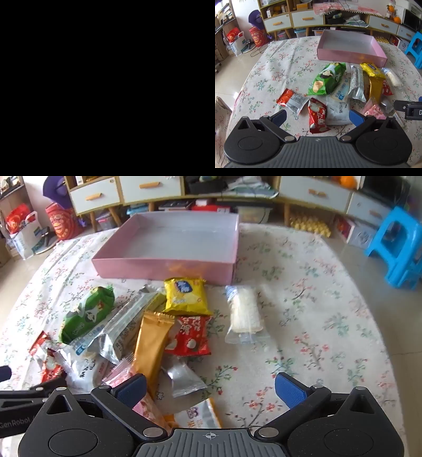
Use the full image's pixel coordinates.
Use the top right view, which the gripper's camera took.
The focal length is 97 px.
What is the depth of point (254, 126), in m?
0.065
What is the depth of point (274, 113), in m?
0.220
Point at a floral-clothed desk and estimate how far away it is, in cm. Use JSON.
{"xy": [277, 67], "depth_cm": 32.4}
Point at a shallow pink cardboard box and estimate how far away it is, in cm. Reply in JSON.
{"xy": [351, 56], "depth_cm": 28.9}
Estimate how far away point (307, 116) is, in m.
0.212
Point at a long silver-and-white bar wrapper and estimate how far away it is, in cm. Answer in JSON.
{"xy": [356, 82], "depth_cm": 20.5}
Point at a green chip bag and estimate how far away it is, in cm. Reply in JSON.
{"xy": [329, 79], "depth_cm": 21.0}
